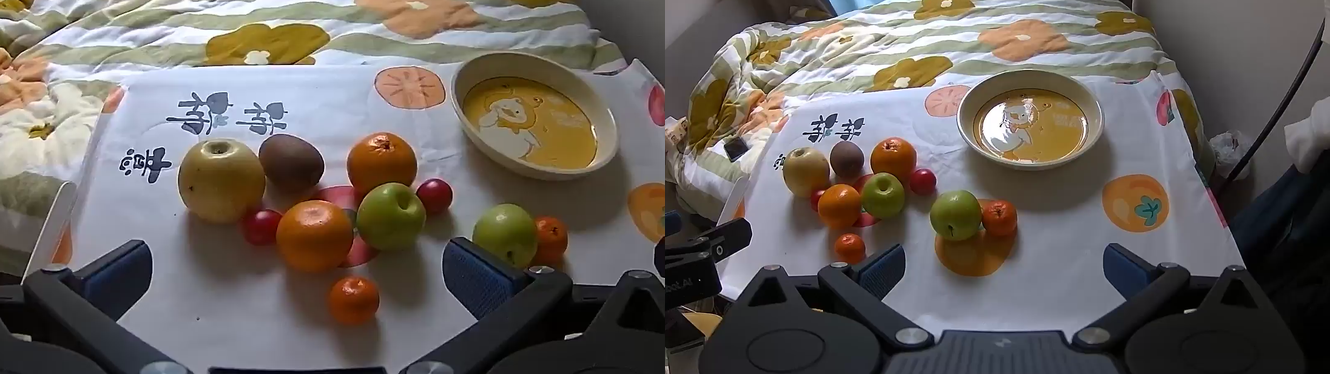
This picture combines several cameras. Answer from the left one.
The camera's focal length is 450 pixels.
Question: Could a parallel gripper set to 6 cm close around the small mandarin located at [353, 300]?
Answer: Yep

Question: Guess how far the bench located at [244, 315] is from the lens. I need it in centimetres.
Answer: 31.9

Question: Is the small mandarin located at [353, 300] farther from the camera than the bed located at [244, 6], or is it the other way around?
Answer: bed

